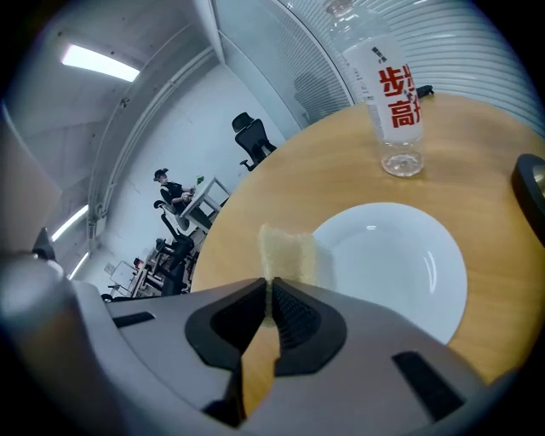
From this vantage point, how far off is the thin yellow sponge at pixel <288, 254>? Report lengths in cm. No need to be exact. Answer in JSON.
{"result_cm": 12}
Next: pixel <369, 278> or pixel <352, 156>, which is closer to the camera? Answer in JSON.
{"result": "pixel <369, 278>"}
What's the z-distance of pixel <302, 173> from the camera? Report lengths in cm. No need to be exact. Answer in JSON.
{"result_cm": 29}
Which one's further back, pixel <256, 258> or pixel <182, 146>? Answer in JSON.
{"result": "pixel <182, 146>"}
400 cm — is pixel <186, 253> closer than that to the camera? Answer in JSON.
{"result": true}
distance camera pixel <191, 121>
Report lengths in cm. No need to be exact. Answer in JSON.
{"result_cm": 214}
